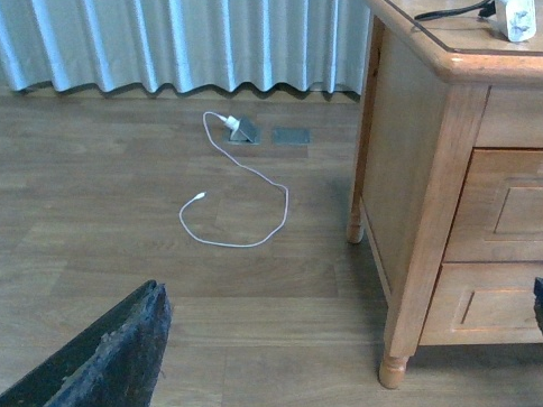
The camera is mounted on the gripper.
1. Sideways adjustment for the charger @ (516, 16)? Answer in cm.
Right by 19 centimetres
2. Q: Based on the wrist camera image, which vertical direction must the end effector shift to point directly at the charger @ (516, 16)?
Up
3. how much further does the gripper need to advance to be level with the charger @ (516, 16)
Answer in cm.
36 centimetres
